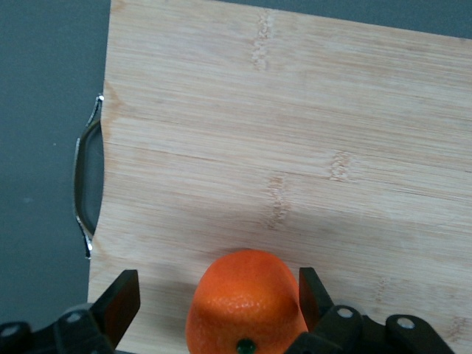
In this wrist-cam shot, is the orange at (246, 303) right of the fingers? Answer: yep
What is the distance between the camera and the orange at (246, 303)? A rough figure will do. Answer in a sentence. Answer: The orange at (246, 303) sits about 14 cm away.
